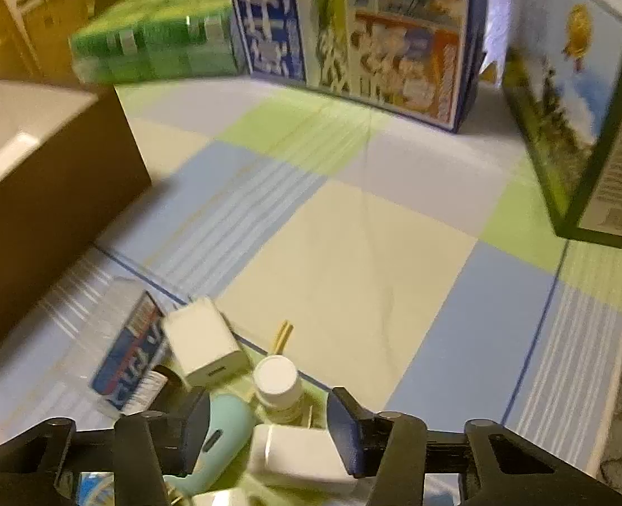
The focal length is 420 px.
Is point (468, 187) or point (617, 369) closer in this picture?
point (617, 369)

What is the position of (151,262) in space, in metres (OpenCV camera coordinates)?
(-0.136, 0.006, 0.340)

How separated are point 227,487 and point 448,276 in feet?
0.719

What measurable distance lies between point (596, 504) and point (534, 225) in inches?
13.28

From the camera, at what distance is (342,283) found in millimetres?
314

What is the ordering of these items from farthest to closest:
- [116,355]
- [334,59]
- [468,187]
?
[334,59], [468,187], [116,355]

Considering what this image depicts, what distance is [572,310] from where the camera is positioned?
28.5 cm

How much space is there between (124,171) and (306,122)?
20.3cm

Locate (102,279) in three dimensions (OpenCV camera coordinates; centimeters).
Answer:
(-18.0, 2.0, 33.1)

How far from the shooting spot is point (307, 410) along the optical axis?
9.89 inches

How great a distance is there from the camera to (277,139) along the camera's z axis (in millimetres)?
436

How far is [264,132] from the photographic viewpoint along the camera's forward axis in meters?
0.445

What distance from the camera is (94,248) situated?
35.5cm

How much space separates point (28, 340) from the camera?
293 millimetres

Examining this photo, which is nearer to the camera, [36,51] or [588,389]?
[588,389]

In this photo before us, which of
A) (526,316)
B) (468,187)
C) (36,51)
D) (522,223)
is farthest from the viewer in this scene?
(36,51)

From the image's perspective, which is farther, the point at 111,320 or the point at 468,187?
the point at 468,187

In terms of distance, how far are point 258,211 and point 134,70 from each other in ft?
1.178

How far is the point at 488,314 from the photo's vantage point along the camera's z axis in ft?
0.948

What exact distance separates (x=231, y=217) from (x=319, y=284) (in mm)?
107

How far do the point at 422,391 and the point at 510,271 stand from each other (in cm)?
12.9

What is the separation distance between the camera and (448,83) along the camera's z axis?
387 mm

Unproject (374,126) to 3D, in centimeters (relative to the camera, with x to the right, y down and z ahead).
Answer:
(7.0, -13.9, 44.2)
